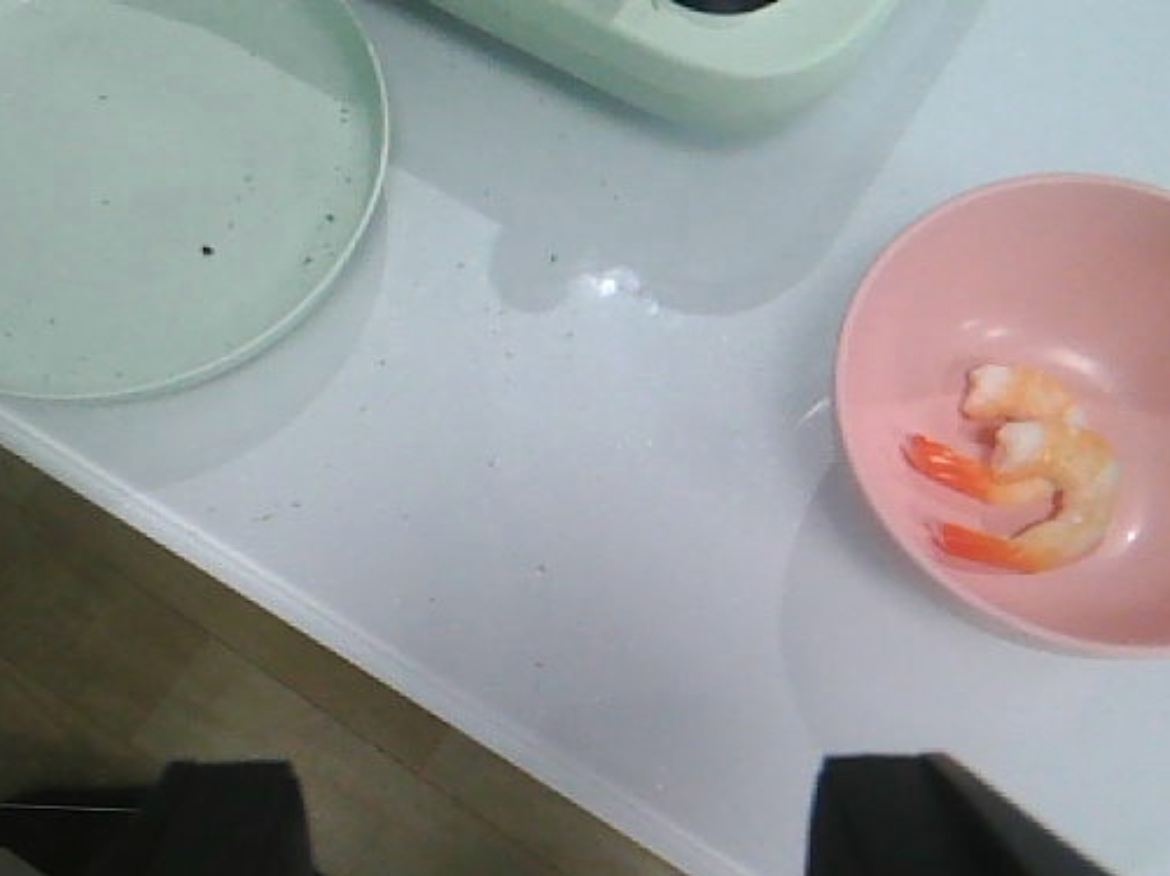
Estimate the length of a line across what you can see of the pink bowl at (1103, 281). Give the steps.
Real span ~ 12.7 cm
Opposite edges: (1061, 176), (1061, 643)
Apparent span = 643 - 176 = 467 px
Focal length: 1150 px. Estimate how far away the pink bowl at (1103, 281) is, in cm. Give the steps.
Distance from the camera = focal length * real span / apparent span = 1150 * 12.7 / 467 = 31.3 cm
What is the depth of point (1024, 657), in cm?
33.7
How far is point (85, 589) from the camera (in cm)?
116.9
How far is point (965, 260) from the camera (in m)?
0.330
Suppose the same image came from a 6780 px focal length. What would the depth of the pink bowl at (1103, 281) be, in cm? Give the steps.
Distance from the camera = focal length * real span / apparent span = 6780 * 12.7 / 467 = 184.4 cm
